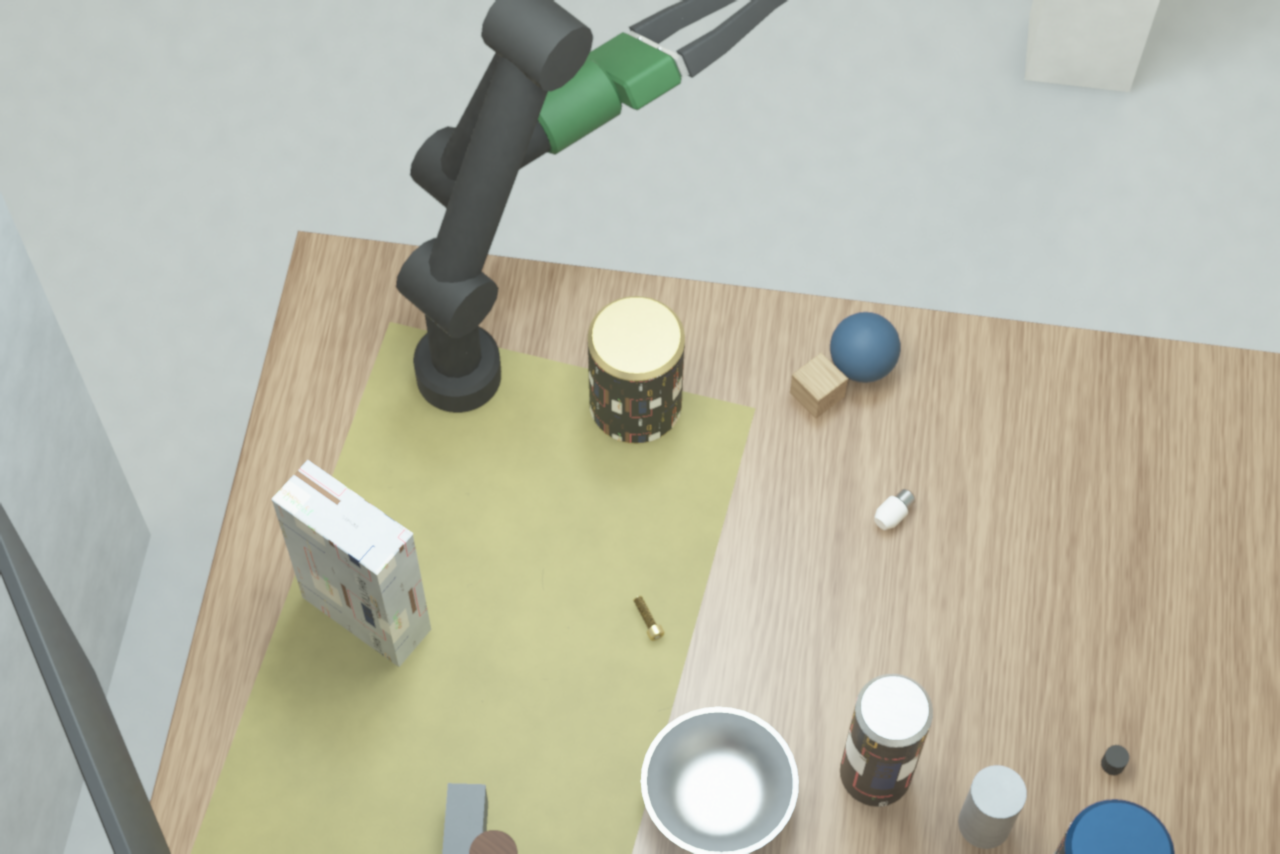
Roughly how far is the cylinder at (992,807) from the bowl at (719,781) in the actual scene?
a. 0.20 meters b. 0.04 meters c. 0.10 meters d. 0.02 meters
a. 0.20 meters
Roughly how far is the ball at (865,347) from the bolt at (649,620) in the actual scene?
a. 0.43 meters b. 0.28 meters
b. 0.28 meters
Roughly how far is pixel (689,755) from pixel (244,765) in the actual scene?
a. 0.17 meters b. 0.09 meters c. 0.33 meters
c. 0.33 meters
Roughly how far is pixel (902,611) from pixel (361,583) in the actual scene?
a. 0.80 meters b. 0.42 meters
b. 0.42 meters
